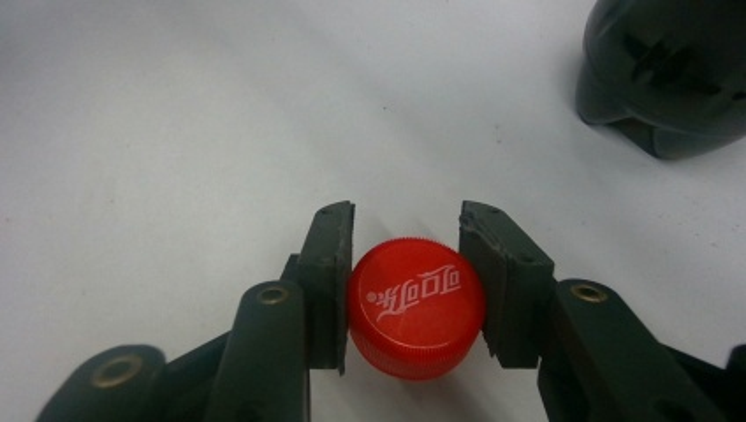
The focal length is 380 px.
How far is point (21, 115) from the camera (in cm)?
15.1
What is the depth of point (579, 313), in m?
0.063
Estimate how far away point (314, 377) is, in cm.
10.6
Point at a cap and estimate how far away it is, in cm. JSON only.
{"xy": [414, 305], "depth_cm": 7.9}
